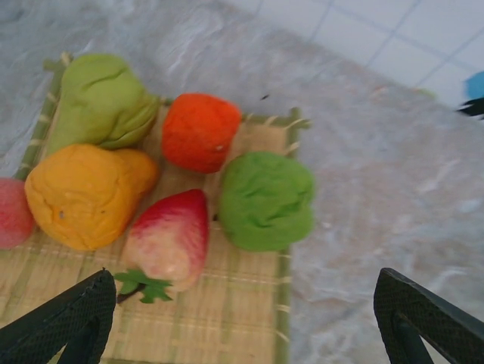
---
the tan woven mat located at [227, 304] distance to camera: 21 centimetres.
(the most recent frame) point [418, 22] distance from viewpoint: 31 centimetres.
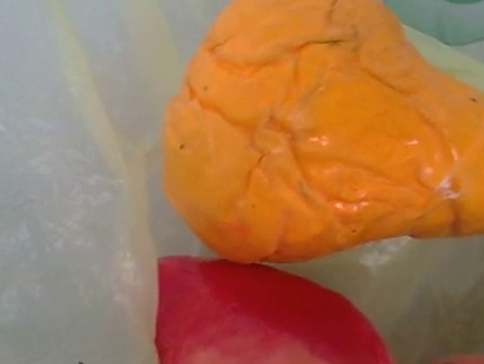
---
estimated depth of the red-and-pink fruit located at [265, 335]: 12 centimetres.
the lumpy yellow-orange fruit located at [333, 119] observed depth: 11 centimetres.
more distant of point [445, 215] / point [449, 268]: Point [449, 268].
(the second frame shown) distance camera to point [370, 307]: 17 centimetres.
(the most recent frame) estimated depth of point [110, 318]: 18 centimetres.
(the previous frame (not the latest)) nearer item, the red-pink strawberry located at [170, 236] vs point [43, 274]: The red-pink strawberry located at [170, 236].
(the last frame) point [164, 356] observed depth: 12 centimetres.
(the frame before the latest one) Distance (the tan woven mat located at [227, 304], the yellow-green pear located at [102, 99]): 16 centimetres.
